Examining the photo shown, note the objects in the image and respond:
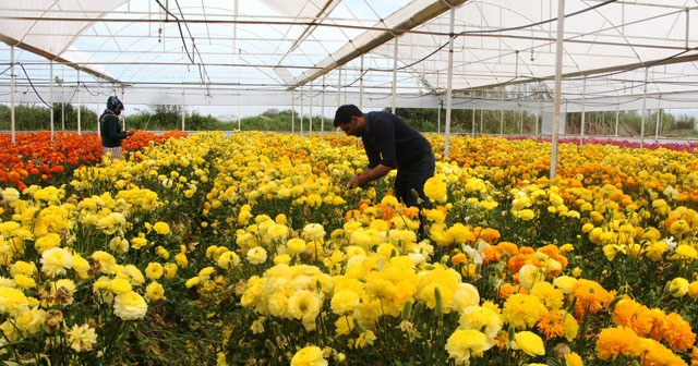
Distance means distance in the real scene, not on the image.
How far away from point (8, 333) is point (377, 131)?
2.83 metres

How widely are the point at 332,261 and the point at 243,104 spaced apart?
94.5 ft

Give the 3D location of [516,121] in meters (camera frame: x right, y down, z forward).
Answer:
(8.55, -3.15, 28.92)

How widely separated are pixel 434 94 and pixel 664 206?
2465 centimetres

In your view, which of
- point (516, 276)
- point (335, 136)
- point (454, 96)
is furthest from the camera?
point (454, 96)

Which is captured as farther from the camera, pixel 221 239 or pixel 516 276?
pixel 221 239

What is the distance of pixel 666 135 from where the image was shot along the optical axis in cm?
2484

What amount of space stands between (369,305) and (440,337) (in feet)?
0.67

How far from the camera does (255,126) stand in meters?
30.1

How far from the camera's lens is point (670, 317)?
129cm

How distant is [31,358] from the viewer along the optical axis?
5.38 feet

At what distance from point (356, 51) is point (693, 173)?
834cm

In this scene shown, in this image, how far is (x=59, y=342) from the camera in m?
1.66

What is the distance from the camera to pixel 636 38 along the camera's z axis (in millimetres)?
12102

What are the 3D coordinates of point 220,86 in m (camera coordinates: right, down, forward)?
(-6.44, -4.85, 28.48)

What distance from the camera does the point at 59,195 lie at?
3.04 m

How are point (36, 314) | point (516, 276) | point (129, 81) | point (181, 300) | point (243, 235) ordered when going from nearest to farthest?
1. point (36, 314)
2. point (516, 276)
3. point (243, 235)
4. point (181, 300)
5. point (129, 81)

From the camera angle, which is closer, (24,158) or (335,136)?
(24,158)

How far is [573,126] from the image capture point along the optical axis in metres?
30.2

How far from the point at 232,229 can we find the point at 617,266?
7.65ft

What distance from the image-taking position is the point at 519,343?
111cm

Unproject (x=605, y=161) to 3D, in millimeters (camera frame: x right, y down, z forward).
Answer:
(3126, -259, 6895)

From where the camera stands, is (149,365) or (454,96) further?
(454,96)
